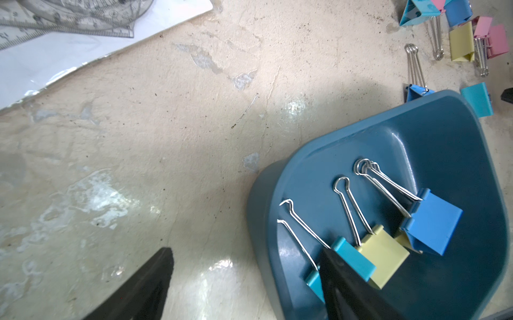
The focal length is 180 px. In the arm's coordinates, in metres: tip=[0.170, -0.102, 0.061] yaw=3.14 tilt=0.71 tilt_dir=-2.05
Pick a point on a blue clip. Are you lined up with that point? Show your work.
Blue clip: at (417, 16)
Spot straight below the gripper: (228, 234)
Offset right in the image ≈ 0.239 m
Offset up in the image ≈ 0.236 m
Image right, in the arm's axes = (cos(yaw), sin(yaw)) = (cos(3.14), sin(3.14)) = (-1.000, 0.002)
Image up, in the arm's axes = (-sin(yaw), cos(yaw)) = (-0.002, -1.000)
Move = offset right × image right + offset up × image up = 0.239 × (-1.000, 0.002) + 0.236 × (-0.002, -1.000) = (-0.239, -0.236) m
Target = tip + move = (0.170, -0.102) + (-0.239, -0.236) = (-0.069, -0.338) m
Length of the move = √((-0.239)² + (-0.236)²) = 0.336 m
Lined up (within 0.02 m)? 0.336 ≥ 0.02, so no
